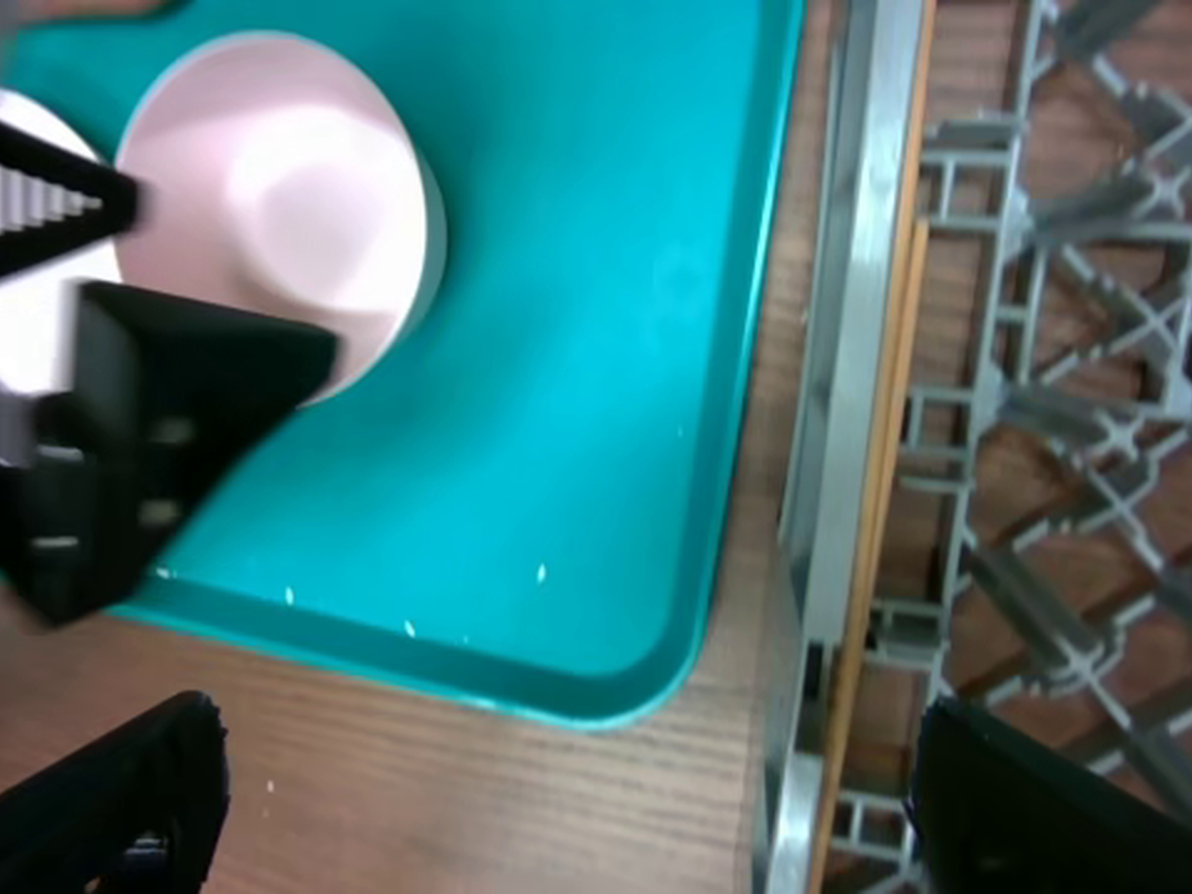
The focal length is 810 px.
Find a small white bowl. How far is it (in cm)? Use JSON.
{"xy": [289, 232], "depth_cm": 31.2}
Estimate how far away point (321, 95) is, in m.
0.288
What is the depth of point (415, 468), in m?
0.317
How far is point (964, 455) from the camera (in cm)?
25.2
